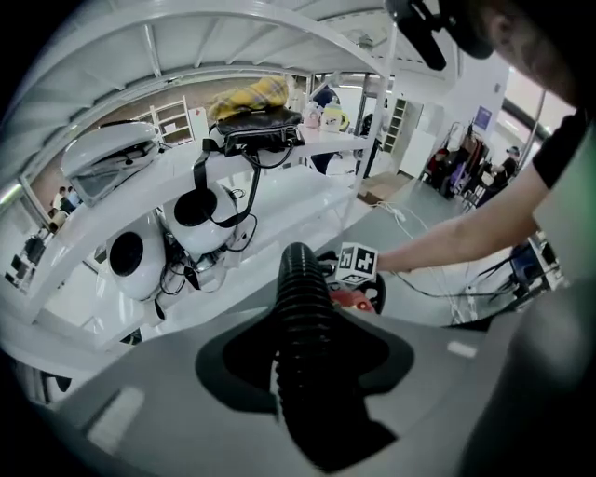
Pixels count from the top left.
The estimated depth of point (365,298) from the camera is 16.8 in.
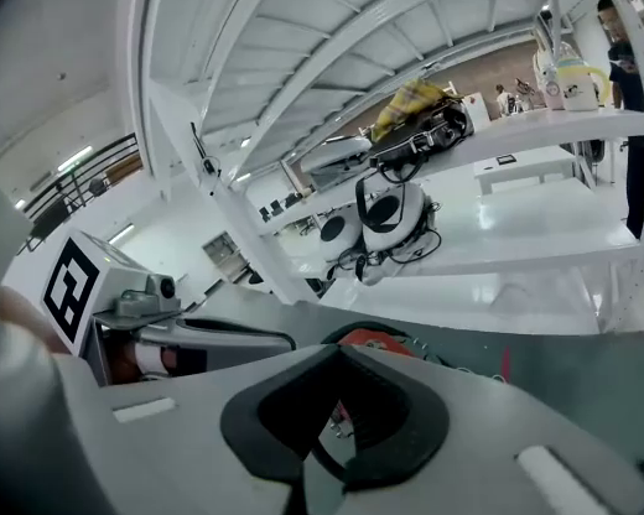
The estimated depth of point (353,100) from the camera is 35.9 in.
